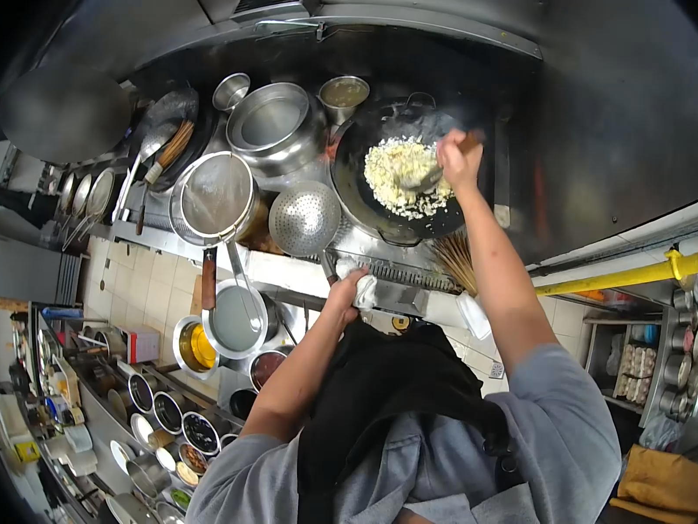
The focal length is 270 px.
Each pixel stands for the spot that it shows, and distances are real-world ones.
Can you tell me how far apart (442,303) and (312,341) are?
15.62 inches

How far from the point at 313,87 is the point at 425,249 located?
0.721 meters

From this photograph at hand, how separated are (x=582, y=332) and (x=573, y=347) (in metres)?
0.121

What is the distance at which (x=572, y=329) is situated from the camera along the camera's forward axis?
1.241 meters

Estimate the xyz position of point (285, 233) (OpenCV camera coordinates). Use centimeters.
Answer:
(-20.4, -9.3, 84.8)

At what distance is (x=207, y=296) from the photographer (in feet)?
1.936

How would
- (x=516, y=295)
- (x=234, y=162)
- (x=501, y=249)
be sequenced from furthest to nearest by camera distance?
(x=234, y=162) > (x=501, y=249) > (x=516, y=295)

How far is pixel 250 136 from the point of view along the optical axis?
2.874 feet

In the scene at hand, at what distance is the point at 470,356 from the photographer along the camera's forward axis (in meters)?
1.364

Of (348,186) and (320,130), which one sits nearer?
(348,186)

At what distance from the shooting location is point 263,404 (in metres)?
0.402

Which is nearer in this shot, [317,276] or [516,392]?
[516,392]

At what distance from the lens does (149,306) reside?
64.33 inches

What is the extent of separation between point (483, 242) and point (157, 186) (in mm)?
1144

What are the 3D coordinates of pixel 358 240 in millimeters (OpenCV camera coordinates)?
(30, -67, 842)

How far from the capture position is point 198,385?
1.481 metres

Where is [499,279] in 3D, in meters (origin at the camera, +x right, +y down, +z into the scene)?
(0.241, 0.027, 0.382)

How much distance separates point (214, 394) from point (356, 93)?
175.8cm

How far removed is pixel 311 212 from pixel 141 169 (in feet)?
2.474

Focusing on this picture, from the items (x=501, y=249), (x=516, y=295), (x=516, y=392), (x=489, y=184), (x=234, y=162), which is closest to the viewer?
(x=516, y=392)

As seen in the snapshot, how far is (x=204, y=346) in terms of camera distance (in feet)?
3.218

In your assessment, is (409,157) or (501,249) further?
(409,157)

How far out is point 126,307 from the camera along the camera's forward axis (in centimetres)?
167.9
